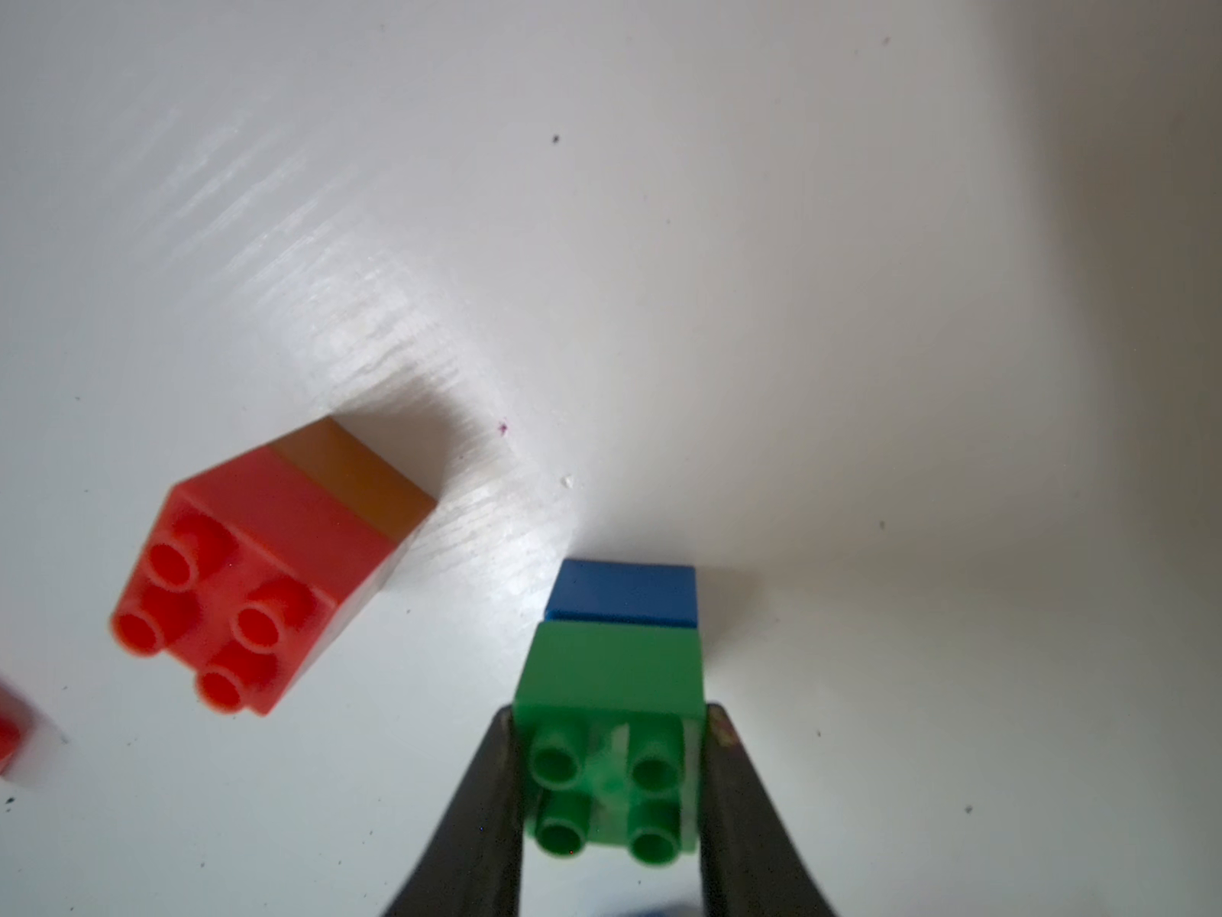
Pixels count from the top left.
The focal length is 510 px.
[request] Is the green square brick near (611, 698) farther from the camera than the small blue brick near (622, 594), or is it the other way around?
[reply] small blue brick
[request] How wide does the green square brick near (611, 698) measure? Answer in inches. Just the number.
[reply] 1.2
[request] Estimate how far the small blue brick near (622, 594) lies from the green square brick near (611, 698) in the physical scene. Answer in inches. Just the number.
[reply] 1.0
